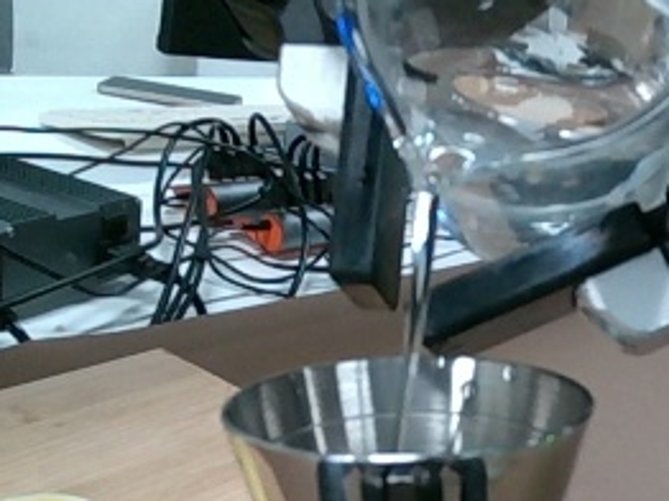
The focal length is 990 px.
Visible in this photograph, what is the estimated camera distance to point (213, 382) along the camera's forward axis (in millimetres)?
522

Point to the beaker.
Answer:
(542, 16)

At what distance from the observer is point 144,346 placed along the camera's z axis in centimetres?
58.5

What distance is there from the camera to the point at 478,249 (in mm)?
192

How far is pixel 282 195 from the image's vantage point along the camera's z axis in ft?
2.785

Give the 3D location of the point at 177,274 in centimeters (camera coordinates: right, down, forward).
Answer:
(-10.0, 1.8, 66.9)

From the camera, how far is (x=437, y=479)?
0.099m

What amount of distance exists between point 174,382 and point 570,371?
27.5 cm

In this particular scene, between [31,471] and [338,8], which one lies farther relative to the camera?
[31,471]

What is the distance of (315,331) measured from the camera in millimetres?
652

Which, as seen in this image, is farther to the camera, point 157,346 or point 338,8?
point 157,346

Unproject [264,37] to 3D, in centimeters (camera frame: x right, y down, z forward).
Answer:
(-1.3, -4.3, 21.4)

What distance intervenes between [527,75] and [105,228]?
1.743 feet

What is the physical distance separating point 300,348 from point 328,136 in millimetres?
420

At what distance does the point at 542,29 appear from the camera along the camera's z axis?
0.174m

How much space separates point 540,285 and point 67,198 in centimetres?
54.6

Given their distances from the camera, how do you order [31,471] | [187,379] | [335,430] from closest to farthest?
[335,430]
[31,471]
[187,379]

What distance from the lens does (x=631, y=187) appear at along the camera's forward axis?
173mm
